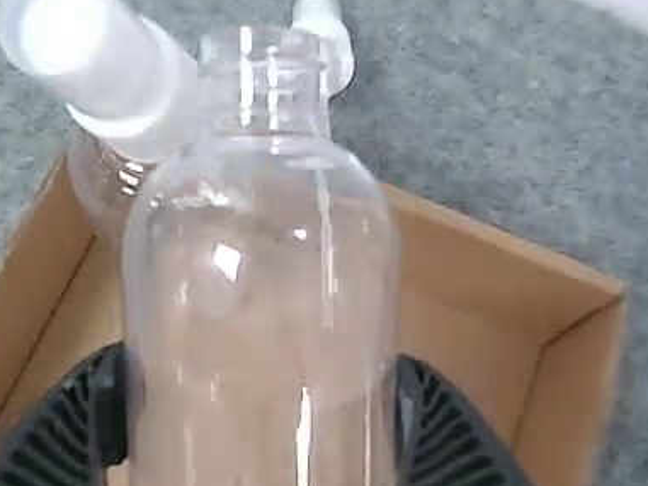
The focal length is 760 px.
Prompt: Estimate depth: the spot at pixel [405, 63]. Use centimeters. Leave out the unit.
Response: 36

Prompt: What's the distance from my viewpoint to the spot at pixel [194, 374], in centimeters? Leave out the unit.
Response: 11

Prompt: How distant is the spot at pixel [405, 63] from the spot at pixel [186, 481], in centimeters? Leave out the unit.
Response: 28

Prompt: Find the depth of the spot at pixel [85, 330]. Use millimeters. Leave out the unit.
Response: 292

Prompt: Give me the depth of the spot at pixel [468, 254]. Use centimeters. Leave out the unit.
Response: 26

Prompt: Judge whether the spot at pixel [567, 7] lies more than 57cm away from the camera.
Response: no

